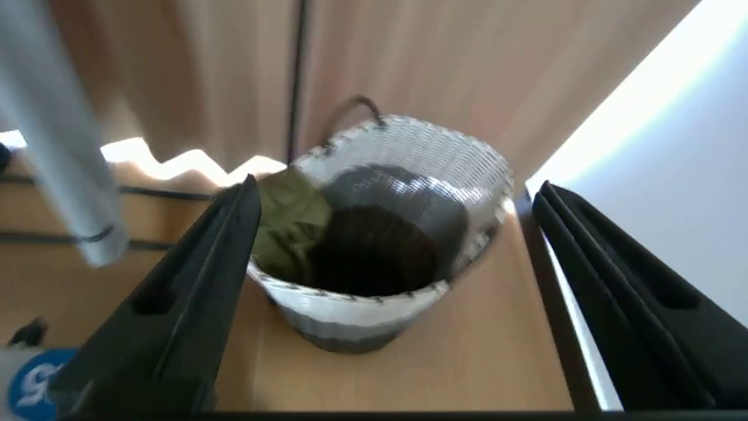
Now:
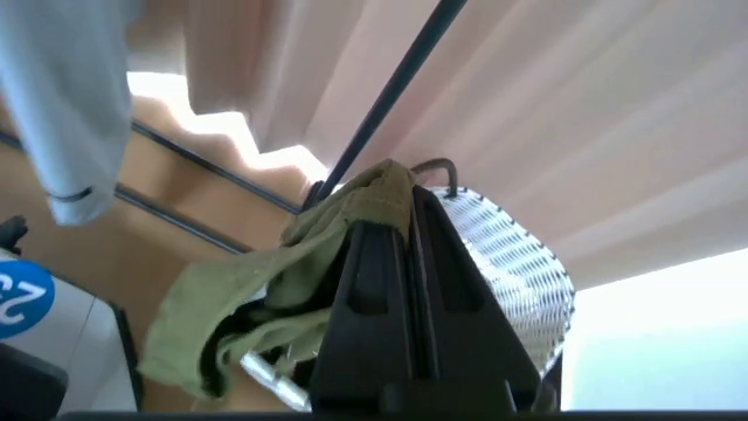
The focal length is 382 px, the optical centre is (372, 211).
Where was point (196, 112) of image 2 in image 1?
[161, 161]
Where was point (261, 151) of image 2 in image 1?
[227, 171]
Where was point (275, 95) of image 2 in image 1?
[219, 118]
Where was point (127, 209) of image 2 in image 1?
[140, 255]
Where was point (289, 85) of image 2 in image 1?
[226, 105]
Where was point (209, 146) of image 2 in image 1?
[184, 183]
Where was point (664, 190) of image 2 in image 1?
[545, 60]
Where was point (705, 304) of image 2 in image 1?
[617, 135]
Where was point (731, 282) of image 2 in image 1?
[626, 109]
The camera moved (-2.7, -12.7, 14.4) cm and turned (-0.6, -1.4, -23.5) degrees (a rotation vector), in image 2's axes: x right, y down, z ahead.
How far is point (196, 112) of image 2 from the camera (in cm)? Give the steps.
Same point in image 1: (161, 161)
Lens distortion: small
Corrected for the turn = (161, 161) rotated by (0.6, 1.4, 23.5) degrees = (210, 80)
Shift in y = 80 − 112 = -32 px
Pixels from centre = 80 − 211 = -131 px
Depth = (focal length × move down − pixels from centre × move ahead) / shift = (382 × (-12.7) − (-131) × 14.4) / (-32) = (-4851.4 − (-1886.4)) / (-32) = -2965 / (-32) = 92.7 cm
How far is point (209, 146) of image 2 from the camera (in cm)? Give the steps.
Same point in image 1: (184, 183)
Lens distortion: small
Corrected for the turn = (184, 183) rotated by (0.6, 1.4, 23.5) degrees = (222, 109)
Shift in y = 109 − 146 = -37 px
Pixels from centre = 109 − 211 = -102 px
Depth = (focal length × move down − pixels from centre × move ahead) / shift = (382 × (-12.7) − (-102) × 14.4) / (-37) = (-4851.4 − (-1468.8)) / (-37) = -3382.6 / (-37) = 91.4 cm
